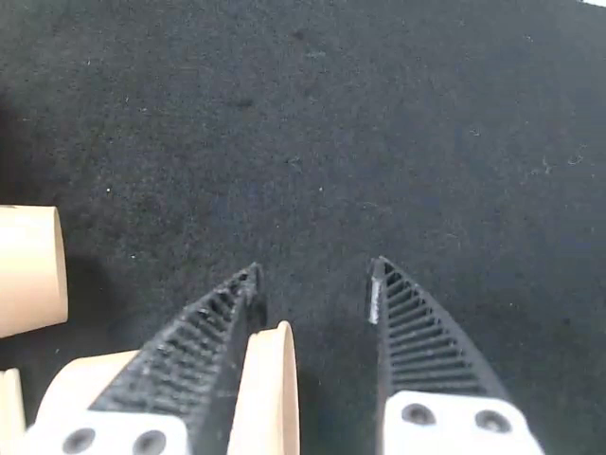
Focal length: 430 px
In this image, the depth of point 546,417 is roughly 21 centimetres.
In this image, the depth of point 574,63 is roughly 31 centimetres.
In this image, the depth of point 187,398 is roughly 8 centimetres.
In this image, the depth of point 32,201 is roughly 24 centimetres.
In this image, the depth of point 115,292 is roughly 22 centimetres.
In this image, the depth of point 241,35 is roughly 30 centimetres.
